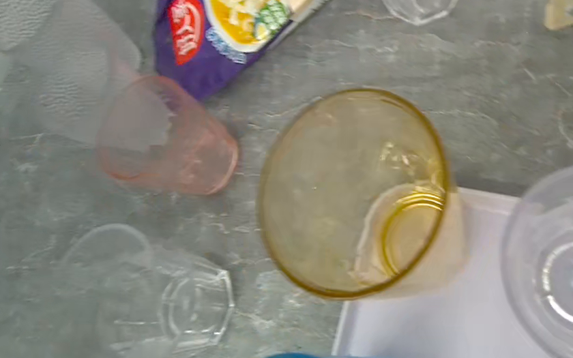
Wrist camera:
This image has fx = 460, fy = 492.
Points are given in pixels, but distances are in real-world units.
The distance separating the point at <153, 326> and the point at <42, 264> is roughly 141 millimetres.
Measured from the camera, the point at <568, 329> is 246 millimetres away.
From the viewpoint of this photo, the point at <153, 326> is 396 millimetres away.
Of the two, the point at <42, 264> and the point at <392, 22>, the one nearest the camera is the point at <392, 22>.
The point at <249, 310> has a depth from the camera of 359 millimetres.
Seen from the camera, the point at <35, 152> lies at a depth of 526 millimetres.
